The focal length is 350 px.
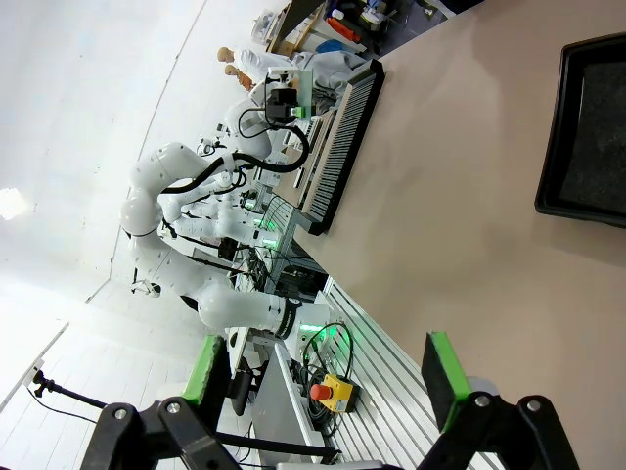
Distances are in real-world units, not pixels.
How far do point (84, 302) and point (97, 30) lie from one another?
3893mm

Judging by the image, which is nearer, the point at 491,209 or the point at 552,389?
the point at 552,389

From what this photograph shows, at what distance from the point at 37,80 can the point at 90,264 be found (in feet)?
9.98

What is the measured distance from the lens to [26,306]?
320.0cm

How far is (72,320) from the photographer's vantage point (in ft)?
11.49

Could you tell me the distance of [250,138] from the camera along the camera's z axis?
929mm

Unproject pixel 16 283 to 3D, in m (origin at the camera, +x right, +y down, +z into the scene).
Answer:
(-3.991, 0.542, 3.467)

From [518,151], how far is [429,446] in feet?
1.59

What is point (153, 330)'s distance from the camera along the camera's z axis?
418.1 cm

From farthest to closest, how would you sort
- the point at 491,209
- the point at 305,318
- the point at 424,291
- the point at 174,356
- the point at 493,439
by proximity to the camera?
1. the point at 174,356
2. the point at 305,318
3. the point at 424,291
4. the point at 491,209
5. the point at 493,439

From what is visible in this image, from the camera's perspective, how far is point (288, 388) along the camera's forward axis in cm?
105.9

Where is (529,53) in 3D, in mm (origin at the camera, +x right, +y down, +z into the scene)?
(280, -247, 350)

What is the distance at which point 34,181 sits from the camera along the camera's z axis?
4.12 m

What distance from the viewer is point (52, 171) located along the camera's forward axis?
418.0 centimetres

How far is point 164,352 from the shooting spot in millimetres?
3851

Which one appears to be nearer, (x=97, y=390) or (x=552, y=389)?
(x=552, y=389)

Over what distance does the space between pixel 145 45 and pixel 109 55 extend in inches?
22.32
